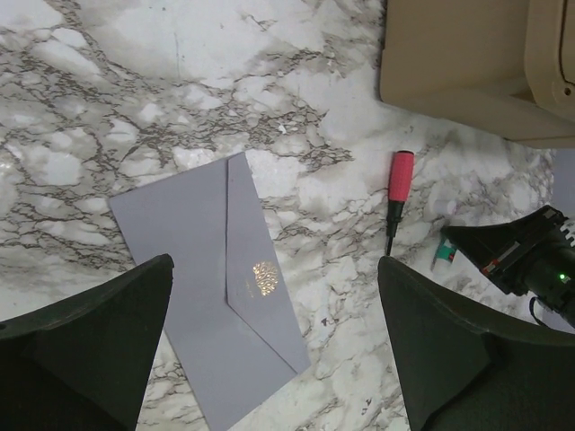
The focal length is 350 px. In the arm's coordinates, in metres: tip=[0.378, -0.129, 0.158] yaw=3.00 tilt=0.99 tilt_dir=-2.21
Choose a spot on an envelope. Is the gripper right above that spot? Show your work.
Envelope: at (193, 233)
Spot straight below the gripper: (170, 237)
Error right in the picture: about 0.018 m
Error up in the picture: about 0.002 m
Picture right, in the arm's axes = (cos(yaw), sin(yaw)) = (cos(3.00), sin(3.00)) = (-0.990, 0.141)
Picture up, in the arm's axes = (-sin(yaw), cos(yaw)) = (-0.141, -0.990)
Move = error right * picture right + error up * picture up = 0.018 * (-0.990, 0.141) + 0.002 * (-0.141, -0.990) = (-0.018, 0.001) m
Goal = tip + move = (0.378, -0.129) + (-0.018, 0.001) = (0.360, -0.128) m
Distance to move = sqrt((-0.018)^2 + 0.001^2) = 0.018 m
Lined up (within 0.02 m)? 0.018 < 0.02, so yes
